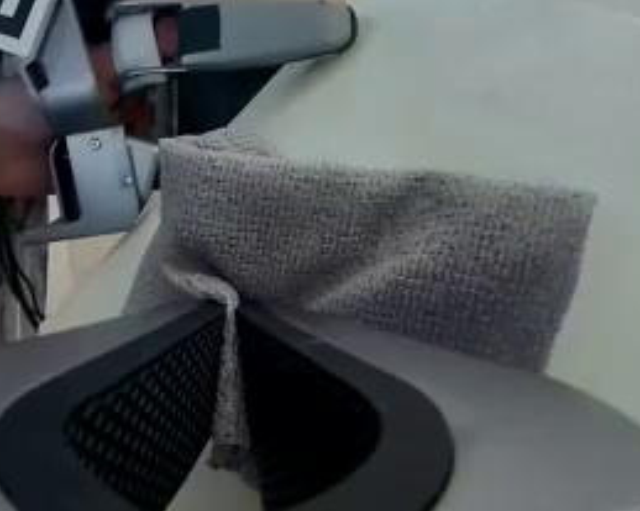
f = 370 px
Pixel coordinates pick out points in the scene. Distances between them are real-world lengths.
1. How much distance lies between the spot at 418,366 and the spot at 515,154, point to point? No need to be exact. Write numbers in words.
Six centimetres
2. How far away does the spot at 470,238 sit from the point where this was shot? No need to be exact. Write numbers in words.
Ten centimetres
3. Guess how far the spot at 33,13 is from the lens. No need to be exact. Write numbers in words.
Nine centimetres
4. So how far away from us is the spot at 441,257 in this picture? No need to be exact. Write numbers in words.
Eleven centimetres
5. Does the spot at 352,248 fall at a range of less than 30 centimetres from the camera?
Yes
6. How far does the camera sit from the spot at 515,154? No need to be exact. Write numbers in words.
Ten centimetres
